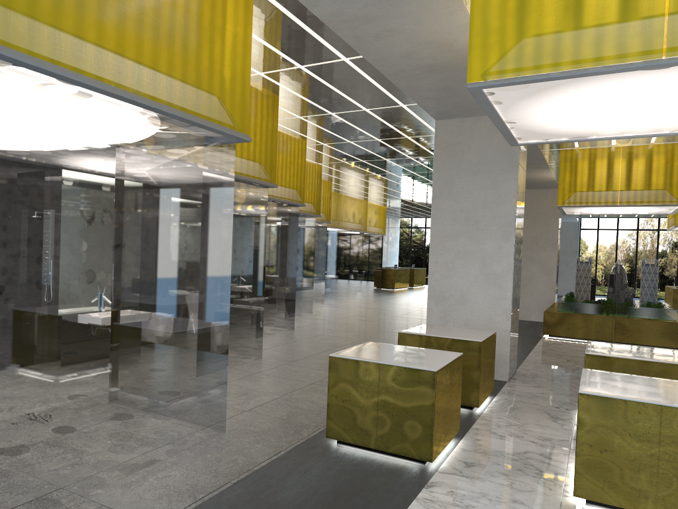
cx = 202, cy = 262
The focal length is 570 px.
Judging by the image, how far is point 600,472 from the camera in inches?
217

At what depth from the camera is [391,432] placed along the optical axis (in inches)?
263

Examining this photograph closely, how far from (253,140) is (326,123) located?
13.8 feet

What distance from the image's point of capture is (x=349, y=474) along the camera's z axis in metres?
6.24

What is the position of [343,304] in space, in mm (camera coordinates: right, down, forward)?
(6858, 1997, 27268)

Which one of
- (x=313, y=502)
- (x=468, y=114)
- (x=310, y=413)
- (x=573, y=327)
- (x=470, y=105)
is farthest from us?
(x=573, y=327)

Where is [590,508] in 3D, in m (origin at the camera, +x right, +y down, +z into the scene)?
(3.84, 2.43, 5.60)

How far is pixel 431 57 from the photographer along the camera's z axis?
27.3ft

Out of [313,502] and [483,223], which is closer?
[313,502]

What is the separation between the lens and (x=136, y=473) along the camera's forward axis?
6030mm

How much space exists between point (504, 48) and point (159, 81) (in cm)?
340

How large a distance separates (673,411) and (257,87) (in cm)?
893

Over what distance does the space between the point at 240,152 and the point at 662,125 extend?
6629mm

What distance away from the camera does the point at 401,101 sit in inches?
498

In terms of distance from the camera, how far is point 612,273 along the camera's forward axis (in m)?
20.4

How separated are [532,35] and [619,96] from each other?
1349mm

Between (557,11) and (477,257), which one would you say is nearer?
(557,11)

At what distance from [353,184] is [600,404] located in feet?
77.0

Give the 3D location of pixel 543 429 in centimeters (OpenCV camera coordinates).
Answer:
(492, 240, 816)

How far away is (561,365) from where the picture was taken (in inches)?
524

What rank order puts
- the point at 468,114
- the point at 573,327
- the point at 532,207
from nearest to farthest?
the point at 468,114 → the point at 573,327 → the point at 532,207

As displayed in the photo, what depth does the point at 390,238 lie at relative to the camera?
48967mm

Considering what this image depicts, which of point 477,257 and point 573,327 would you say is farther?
point 573,327
